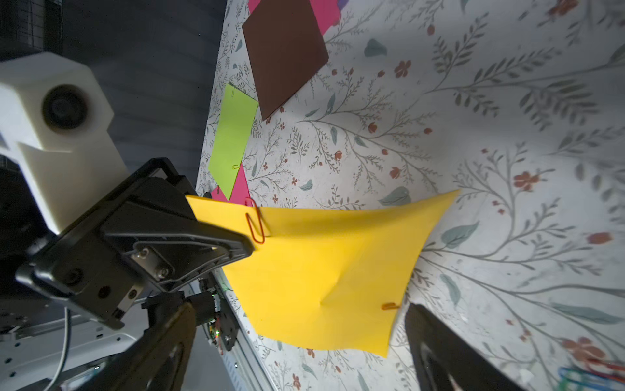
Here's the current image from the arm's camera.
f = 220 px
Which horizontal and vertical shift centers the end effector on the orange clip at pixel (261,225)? The move is 2.5 cm left and 1.5 cm up.
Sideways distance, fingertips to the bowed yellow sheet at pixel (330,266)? 1.7 cm right, roughly.
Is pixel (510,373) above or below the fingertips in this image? Pixel (510,373) appears below the fingertips in the image.
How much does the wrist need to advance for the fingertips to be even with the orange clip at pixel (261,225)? Looks like 4.3 cm.
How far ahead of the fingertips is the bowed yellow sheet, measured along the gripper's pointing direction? It's 4.6 cm.
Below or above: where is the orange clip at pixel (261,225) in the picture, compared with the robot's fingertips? In the picture, the orange clip at pixel (261,225) is above the robot's fingertips.
